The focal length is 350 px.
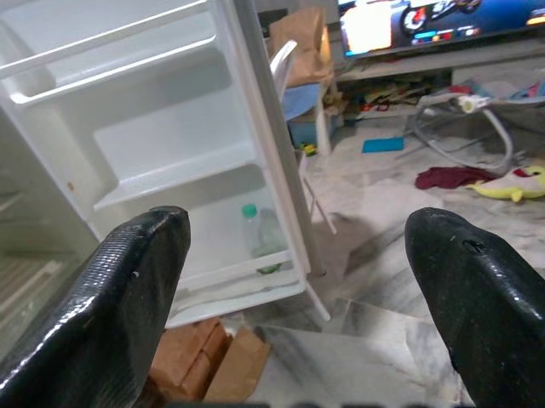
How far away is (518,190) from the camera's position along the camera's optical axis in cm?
123.6

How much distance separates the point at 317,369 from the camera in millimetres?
937

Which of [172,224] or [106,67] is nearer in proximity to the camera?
[172,224]

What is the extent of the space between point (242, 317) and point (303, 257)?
0.445m

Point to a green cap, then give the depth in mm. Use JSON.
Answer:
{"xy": [249, 210], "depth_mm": 717}

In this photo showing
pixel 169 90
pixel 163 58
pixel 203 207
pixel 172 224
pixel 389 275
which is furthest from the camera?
pixel 389 275

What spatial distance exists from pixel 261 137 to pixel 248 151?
0.055 metres

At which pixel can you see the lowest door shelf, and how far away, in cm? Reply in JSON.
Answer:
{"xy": [229, 280], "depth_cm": 79.4}

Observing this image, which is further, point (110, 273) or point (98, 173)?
point (98, 173)

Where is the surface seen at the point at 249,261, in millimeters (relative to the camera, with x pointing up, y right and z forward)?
(-125, -50, 759)

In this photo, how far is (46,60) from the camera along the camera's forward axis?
1.651 ft

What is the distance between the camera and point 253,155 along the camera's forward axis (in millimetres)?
625

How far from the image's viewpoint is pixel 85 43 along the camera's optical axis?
493mm

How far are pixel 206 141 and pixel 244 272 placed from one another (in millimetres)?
299

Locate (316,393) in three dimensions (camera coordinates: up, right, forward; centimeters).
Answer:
(-48.4, 11.1, 88.4)

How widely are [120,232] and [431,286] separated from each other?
75 mm

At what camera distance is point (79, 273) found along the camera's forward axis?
63 mm

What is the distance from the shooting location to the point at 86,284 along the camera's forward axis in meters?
0.060

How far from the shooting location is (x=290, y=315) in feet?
3.626
